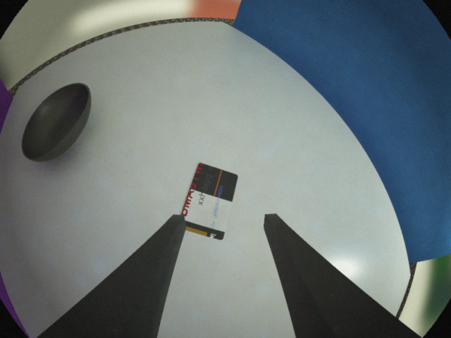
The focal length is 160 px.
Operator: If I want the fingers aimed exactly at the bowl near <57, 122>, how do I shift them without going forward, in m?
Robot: left 0.296; up 0.096
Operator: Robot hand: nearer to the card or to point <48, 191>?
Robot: card
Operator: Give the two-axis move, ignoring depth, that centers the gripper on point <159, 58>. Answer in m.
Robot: left 0.149; up 0.236
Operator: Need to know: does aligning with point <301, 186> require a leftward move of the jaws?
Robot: Nope.
